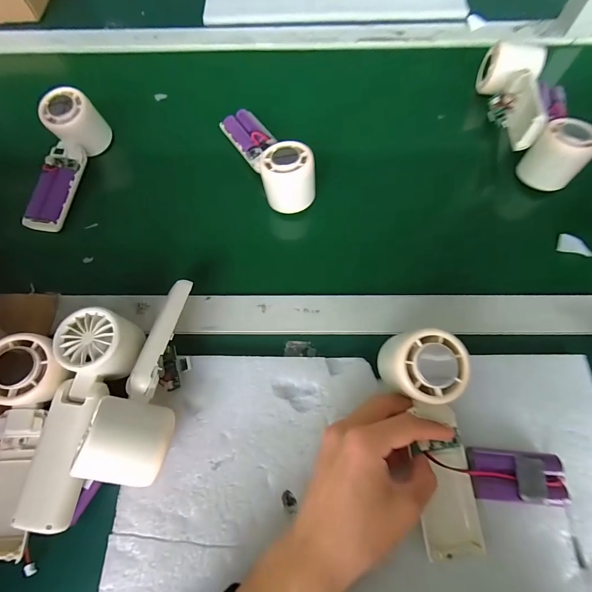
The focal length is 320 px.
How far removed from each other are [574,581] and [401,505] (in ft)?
0.530

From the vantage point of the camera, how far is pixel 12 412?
262mm

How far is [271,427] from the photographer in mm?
279

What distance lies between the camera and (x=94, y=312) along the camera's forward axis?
0.274 meters

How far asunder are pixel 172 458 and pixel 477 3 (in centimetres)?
104.1

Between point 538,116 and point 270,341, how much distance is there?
36.3cm

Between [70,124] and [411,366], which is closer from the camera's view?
[411,366]

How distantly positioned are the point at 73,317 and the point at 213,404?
138mm

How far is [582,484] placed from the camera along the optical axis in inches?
10.11

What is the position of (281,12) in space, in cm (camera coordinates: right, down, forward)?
(-2.4, -46.2, 52.8)

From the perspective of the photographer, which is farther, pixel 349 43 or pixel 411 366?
pixel 349 43

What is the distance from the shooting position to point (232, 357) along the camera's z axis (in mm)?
299

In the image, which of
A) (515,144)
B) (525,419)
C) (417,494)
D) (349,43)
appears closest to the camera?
(417,494)

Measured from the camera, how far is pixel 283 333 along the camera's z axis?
1.058 ft

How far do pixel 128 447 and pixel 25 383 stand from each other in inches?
4.12

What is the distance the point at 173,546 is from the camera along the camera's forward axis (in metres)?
0.248

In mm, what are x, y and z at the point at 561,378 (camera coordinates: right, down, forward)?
(239, 74, 291)

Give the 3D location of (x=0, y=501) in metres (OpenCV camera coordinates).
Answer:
(-0.237, 0.165, 0.260)

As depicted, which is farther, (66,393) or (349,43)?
(349,43)

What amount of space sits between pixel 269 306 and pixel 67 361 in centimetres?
17.7

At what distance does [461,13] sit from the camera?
1.599 feet

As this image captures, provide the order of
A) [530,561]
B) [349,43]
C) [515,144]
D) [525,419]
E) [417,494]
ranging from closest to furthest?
[417,494] → [530,561] → [525,419] → [515,144] → [349,43]

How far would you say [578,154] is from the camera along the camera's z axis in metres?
0.338
